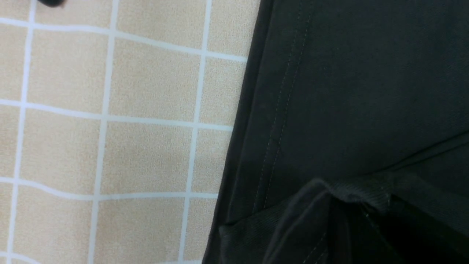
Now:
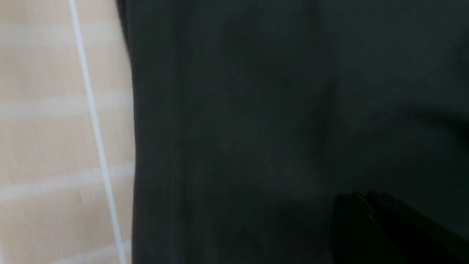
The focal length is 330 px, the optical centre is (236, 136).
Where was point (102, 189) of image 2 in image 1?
[189, 139]
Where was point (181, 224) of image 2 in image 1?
[245, 189]
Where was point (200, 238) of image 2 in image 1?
[255, 206]
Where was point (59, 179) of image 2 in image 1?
[158, 120]
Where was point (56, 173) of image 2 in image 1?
[157, 114]
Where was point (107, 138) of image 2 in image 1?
[205, 97]
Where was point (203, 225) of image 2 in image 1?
[261, 196]
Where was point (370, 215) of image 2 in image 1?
on the gripper
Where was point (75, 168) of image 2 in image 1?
[173, 115]
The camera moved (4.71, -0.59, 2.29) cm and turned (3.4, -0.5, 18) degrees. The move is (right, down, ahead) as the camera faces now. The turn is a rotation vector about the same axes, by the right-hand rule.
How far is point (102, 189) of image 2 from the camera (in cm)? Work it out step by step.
Match in image 1: (189, 139)
Lens distortion: small
Without the rotation = (189, 139) rotated by (-3.4, 0.5, -18) degrees = (198, 172)
Disparity in x = 198 − 102 = 96 px
Pixels from centre = 198 − 236 = -38 px
Depth = (focal length × move right − pixels from centre × move ahead) / disparity = (330 × 4.71 − (-38) × 2.29) / 96 = (1554.3 − (-87.02)) / 96 = 1641.32 / 96 = 17.1 cm
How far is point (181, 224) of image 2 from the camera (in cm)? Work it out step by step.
Match in image 1: (245, 189)
Lens distortion: small
Without the rotation = (245, 189) rotated by (-3.4, 0.5, -18) degrees = (267, 203)
Disparity in x = 267 − 181 = 86 px
Pixels from centre = 267 − 236 = 31 px
Depth = (focal length × move right − pixels from centre × move ahead) / disparity = (330 × 4.71 − 31 × 2.29) / 86 = (1554.3 − 70.99) / 86 = 1483.31 / 86 = 17.2 cm
